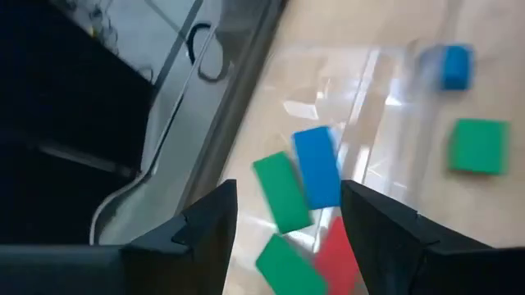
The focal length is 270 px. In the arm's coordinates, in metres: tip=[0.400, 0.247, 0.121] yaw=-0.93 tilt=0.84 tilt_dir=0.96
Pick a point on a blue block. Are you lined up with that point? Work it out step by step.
Blue block: pixel (312, 140)
Spot straight below the gripper: (325, 231)
Error right in the picture ≈ -0.001 m
Error up in the picture ≈ 0.069 m
Picture right, in the arm's axes = (cos(yaw), sin(yaw)) = (cos(-0.93), sin(-0.93)) = (0.598, -0.802)
Picture up, in the arm's axes = (-sin(yaw), cos(yaw)) = (0.802, 0.598)
Move = error right × picture right + error up × picture up = -0.001 × (0.598, -0.802) + 0.069 × (0.802, 0.598) = (0.055, 0.042) m
Target = tip + move = (0.400, 0.247) + (0.055, 0.042) = (0.455, 0.289) m
Distance to move = √(0.055² + 0.042²) = 0.069 m
Lined up (within 0.02 m)? 0.069 ≥ 0.02, so no
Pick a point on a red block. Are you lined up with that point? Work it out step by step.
Red block: pixel (334, 261)
Spot straight below the gripper: (325, 231)
Error right in the picture ≈ 0.005 m
Error up in the picture ≈ -0.022 m
Picture right, in the arm's axes = (cos(yaw), sin(yaw)) = (cos(-0.93), sin(-0.93)) = (0.598, -0.802)
Picture up, in the arm's axes = (-sin(yaw), cos(yaw)) = (0.802, 0.598)
Move = error right × picture right + error up × picture up = 0.005 × (0.598, -0.802) + (-0.022) × (0.802, 0.598) = (-0.015, -0.017) m
Target = tip + move = (0.400, 0.247) + (-0.015, -0.017) = (0.385, 0.230) m
Distance to move = √((-0.015)² + (-0.017)²) = 0.023 m
Lined up (within 0.02 m)? 0.023 ≥ 0.02, so no
